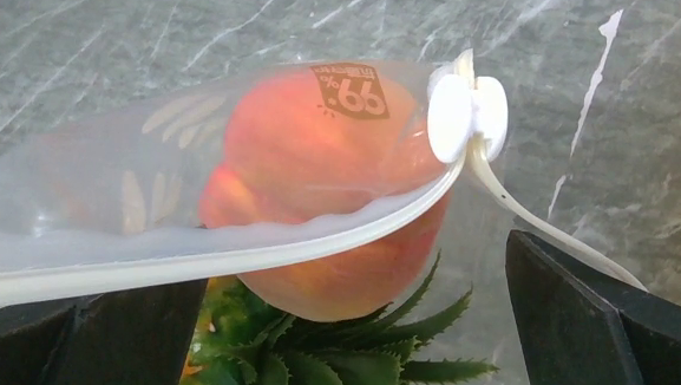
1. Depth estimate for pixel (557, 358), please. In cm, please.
Approx. 10.6 centimetres
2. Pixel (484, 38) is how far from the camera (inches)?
Approx. 12.8 inches
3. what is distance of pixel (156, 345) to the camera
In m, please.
Approx. 0.117 metres
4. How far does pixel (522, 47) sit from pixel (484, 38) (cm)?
Approx. 2.5 centimetres
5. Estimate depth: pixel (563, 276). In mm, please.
Approx. 102 millimetres
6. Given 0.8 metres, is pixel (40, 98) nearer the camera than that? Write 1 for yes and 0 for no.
1
